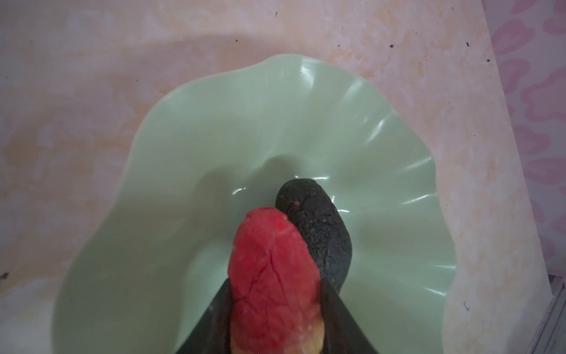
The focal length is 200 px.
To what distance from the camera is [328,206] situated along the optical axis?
5.11 inches

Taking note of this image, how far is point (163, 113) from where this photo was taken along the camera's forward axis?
8.3 cm

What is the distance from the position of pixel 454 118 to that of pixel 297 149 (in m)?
0.28

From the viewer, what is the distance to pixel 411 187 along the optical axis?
158mm

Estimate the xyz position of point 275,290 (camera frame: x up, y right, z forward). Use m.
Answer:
(-0.041, -0.001, 0.075)

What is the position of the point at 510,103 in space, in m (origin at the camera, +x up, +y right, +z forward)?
(0.141, 0.482, 0.408)

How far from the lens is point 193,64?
14.8 cm

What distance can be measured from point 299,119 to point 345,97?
0.03 metres

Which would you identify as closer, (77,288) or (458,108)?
(77,288)

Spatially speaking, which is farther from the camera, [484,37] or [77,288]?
[484,37]

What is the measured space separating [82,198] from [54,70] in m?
0.07

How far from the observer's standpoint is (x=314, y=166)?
0.17m

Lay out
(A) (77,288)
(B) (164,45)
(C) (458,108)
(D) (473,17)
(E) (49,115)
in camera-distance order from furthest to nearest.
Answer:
(D) (473,17) > (C) (458,108) > (B) (164,45) > (E) (49,115) > (A) (77,288)

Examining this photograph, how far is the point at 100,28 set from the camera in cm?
12.7

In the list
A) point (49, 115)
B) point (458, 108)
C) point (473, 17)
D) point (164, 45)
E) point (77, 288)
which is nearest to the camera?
point (77, 288)

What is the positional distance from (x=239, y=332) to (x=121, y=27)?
0.18 meters

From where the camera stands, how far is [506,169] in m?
0.35

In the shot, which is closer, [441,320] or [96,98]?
[96,98]

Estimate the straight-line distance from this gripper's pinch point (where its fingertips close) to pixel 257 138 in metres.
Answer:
0.09

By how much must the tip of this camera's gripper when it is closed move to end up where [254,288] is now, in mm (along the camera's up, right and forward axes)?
(10, -8, -16)

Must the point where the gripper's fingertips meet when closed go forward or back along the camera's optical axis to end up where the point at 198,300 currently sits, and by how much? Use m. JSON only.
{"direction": "forward", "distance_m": 0.028}

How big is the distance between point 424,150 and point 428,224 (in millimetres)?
57

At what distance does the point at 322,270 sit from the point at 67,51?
19.7 centimetres

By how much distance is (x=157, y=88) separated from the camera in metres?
0.14

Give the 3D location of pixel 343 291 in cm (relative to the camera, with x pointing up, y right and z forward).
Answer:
(-9.5, 5.8, 17.4)

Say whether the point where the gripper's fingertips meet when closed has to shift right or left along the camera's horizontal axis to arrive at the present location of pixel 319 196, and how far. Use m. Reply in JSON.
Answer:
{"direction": "right", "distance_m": 0.029}

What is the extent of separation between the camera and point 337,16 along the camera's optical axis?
211mm
